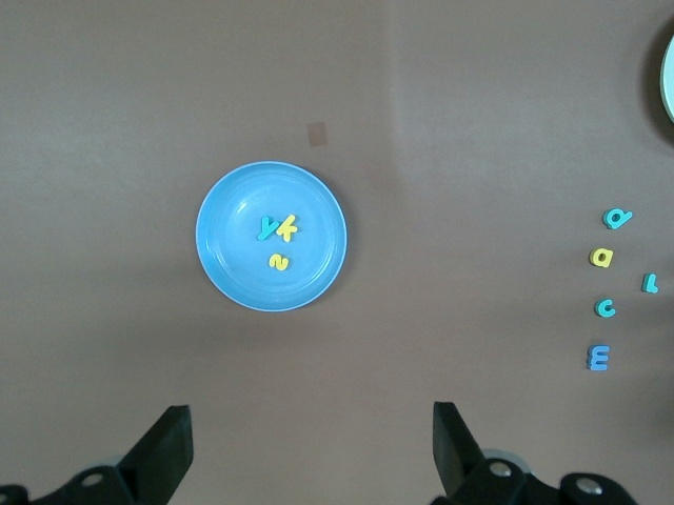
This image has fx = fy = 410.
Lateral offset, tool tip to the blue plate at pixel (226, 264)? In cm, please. Estimate: 14 centimetres left.
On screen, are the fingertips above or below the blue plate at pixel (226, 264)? In the photo, the fingertips are below the blue plate at pixel (226, 264).
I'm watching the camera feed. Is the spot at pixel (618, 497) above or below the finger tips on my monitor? The spot at pixel (618, 497) appears below the finger tips in the 2D image.
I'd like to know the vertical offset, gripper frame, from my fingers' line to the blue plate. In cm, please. Moving 2 centimetres up aligns it.
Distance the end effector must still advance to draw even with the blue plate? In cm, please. Estimated 39 centimetres.
